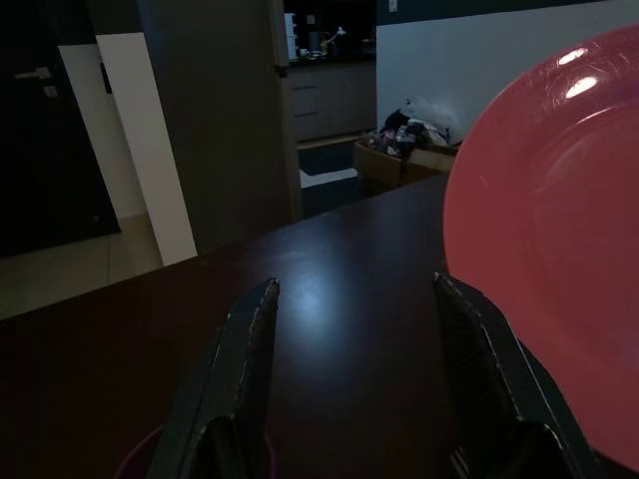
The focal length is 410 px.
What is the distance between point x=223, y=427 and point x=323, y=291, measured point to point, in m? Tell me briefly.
A string stretched from point x=223, y=427 to point x=323, y=291 would measure 0.444 m.
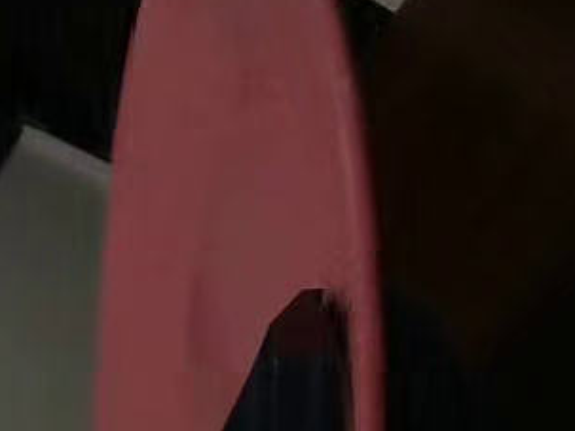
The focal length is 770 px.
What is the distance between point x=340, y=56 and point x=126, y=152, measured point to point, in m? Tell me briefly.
A string stretched from point x=340, y=56 to point x=126, y=152 would measure 0.139 m.
